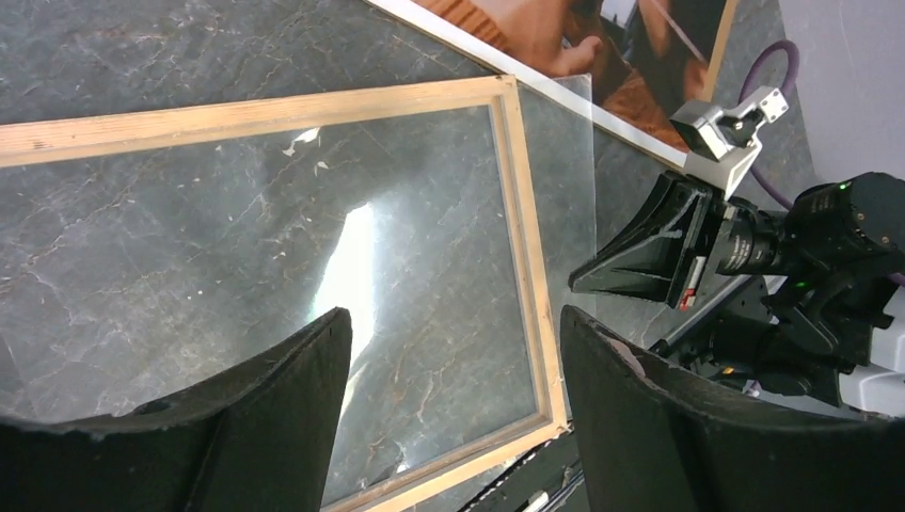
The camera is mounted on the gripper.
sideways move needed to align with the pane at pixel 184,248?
Left by 0.185 m.
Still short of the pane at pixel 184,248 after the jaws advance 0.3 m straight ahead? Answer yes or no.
No.
